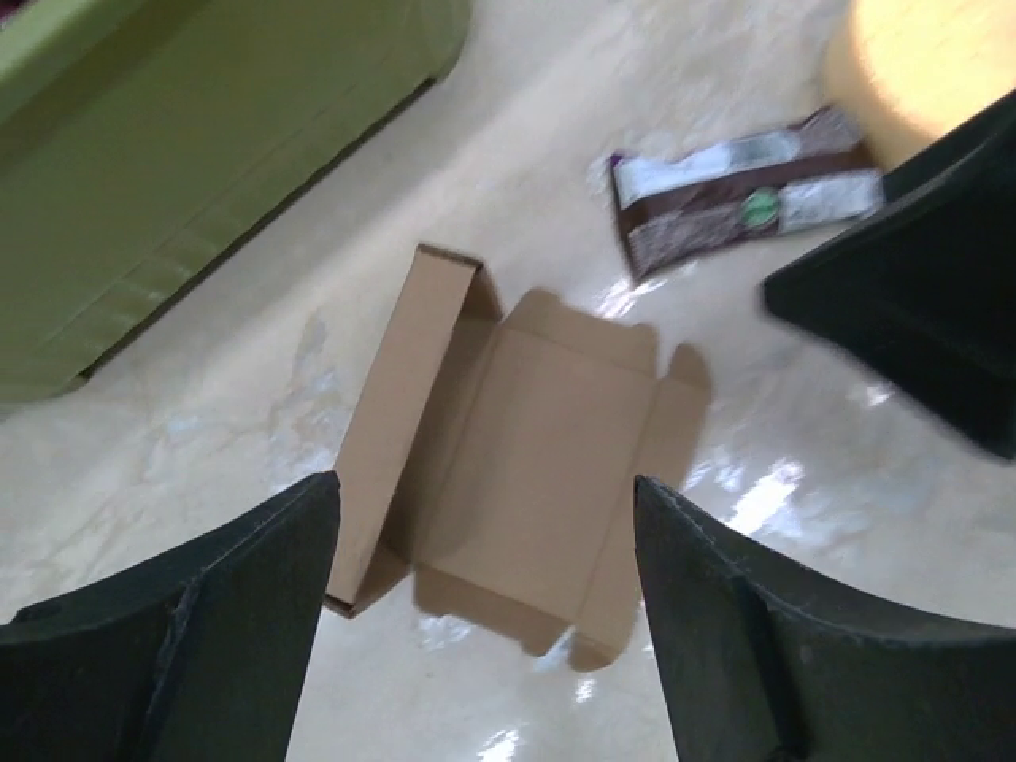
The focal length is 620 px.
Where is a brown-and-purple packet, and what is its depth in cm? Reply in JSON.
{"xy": [802, 175], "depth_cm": 27.5}
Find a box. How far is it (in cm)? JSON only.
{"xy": [499, 443], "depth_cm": 29.6}
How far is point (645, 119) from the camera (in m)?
0.31
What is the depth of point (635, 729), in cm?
27.8
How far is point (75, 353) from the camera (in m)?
0.28
